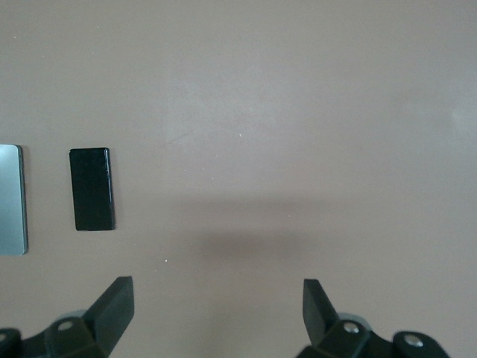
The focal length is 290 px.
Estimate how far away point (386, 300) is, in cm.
58.5
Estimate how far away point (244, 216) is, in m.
0.561
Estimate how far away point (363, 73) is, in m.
0.535
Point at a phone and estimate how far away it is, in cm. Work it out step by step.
Position in the image: (90, 165)
Edge pixels: (88, 149), (95, 230)
Span in the image = √((95 − 88)² + (230 − 149)²) = 81 px
Actual span ≈ 15.6 cm
Depth = focal length × actual span ÷ span in the image = 290 × 15.6 ÷ 81 = 55.9 cm
